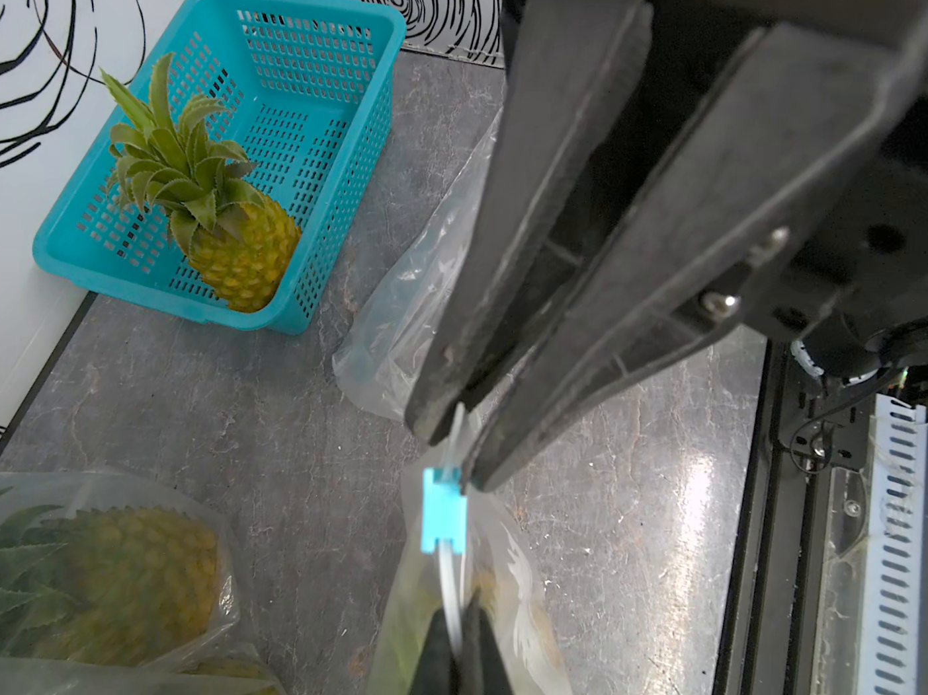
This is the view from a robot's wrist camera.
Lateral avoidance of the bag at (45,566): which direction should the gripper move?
Right

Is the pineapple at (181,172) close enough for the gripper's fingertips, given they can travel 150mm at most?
No

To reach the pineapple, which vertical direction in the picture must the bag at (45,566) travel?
Up

